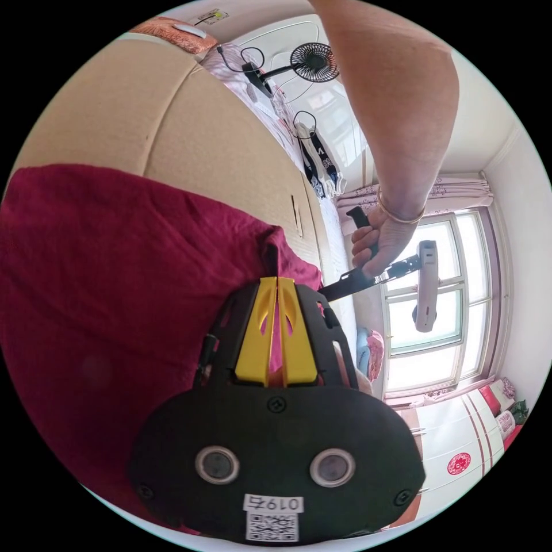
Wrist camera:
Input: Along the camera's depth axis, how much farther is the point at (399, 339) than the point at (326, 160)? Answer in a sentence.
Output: Behind the point at (326, 160), at a greater camera distance, sits the point at (399, 339), by 1.82 metres.
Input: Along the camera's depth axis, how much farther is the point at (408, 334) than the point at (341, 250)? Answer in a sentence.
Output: Behind the point at (341, 250), at a greater camera distance, sits the point at (408, 334), by 0.63 metres.
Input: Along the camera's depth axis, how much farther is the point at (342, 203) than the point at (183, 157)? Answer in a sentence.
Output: Behind the point at (183, 157), at a greater camera distance, sits the point at (342, 203), by 2.51 metres.
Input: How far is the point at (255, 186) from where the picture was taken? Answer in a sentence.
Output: As far as I can tell, the point at (255, 186) is 0.32 metres from the camera.
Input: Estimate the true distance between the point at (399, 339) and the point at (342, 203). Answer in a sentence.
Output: The distance separating the point at (399, 339) and the point at (342, 203) is roughly 3.08 metres.
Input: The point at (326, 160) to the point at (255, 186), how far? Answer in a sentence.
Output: Measured in 3D, the distance from the point at (326, 160) to the point at (255, 186) is 1.00 metres.
